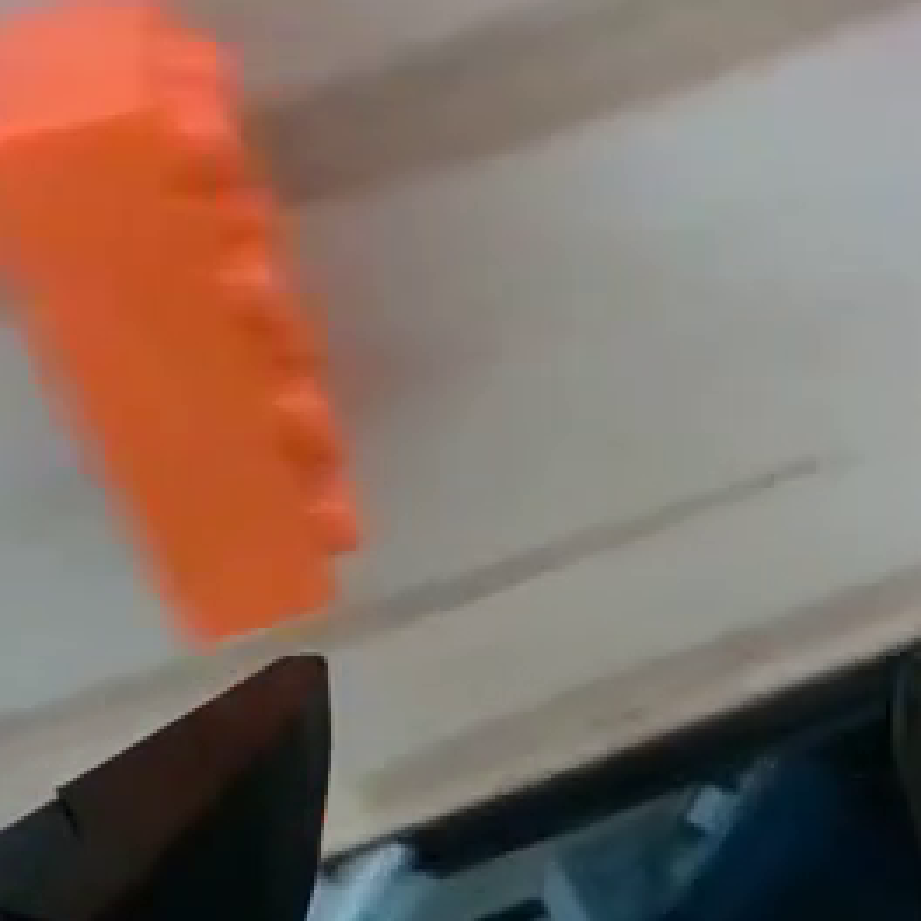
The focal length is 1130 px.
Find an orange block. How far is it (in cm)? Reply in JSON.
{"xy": [102, 172], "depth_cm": 9.4}
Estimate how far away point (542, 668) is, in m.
0.205
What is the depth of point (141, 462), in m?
0.114
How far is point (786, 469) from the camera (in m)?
0.183
